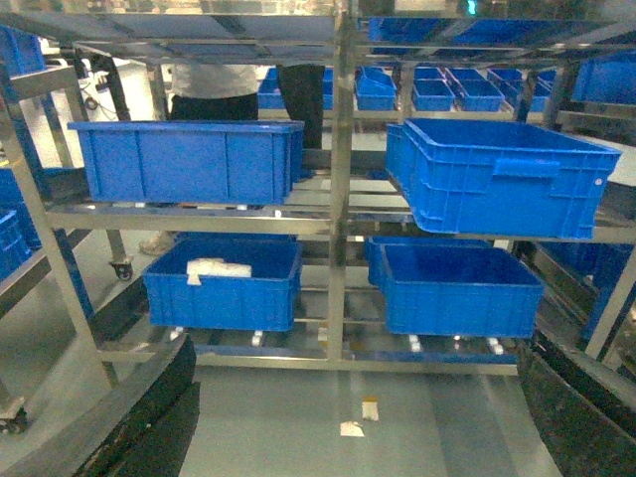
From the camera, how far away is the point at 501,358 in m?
1.056

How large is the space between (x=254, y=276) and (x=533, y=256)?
1121 millimetres

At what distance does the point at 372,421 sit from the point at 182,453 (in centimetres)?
122.7

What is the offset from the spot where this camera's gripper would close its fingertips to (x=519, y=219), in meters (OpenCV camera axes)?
(0.341, -0.074, 0.625)

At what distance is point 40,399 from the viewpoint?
1270mm

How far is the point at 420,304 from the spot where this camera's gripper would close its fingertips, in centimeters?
105.1

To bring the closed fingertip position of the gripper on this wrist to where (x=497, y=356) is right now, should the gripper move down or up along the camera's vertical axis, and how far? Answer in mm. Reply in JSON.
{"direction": "down", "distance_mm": 267}

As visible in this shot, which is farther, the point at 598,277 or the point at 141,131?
the point at 598,277

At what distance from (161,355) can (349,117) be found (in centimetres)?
72.4

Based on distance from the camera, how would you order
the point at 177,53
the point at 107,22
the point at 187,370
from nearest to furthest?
the point at 187,370
the point at 107,22
the point at 177,53

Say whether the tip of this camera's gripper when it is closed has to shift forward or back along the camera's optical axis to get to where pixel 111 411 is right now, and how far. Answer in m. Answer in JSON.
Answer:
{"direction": "back", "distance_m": 0.027}

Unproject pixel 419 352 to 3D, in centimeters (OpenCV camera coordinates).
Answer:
(25.3, 28.5, 108.9)

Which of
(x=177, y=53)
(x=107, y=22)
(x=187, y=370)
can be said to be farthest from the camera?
(x=177, y=53)

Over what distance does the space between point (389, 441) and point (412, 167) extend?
78.2 centimetres

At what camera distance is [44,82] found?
123.5cm

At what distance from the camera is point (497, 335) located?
1149 mm

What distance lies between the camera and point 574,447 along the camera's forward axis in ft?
0.267

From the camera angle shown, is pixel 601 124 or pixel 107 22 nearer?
pixel 107 22

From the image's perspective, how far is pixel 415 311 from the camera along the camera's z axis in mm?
1122

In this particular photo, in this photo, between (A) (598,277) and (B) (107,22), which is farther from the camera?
(A) (598,277)

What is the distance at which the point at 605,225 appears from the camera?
0.846 m

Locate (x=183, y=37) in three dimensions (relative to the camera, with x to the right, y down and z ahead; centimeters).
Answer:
(-32.0, -47.1, 89.3)

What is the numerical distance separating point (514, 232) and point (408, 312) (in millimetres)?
456

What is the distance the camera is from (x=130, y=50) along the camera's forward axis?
1.070 m

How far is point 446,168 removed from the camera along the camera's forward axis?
0.694 meters

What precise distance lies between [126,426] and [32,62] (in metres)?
1.629

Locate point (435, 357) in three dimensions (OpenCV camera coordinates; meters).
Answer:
(0.292, 0.294, 1.072)
